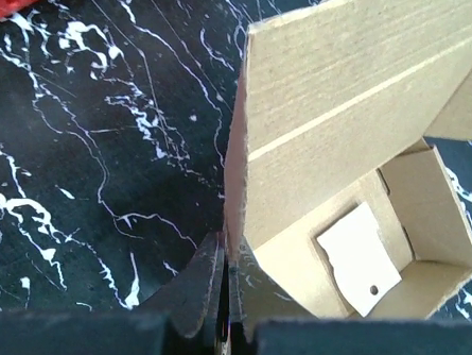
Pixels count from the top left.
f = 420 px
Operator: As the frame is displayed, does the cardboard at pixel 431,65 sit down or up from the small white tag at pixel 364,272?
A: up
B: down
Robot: A
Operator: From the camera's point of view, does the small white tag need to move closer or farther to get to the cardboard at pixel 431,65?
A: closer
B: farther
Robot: A
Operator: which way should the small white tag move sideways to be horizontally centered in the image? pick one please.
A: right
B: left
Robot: B
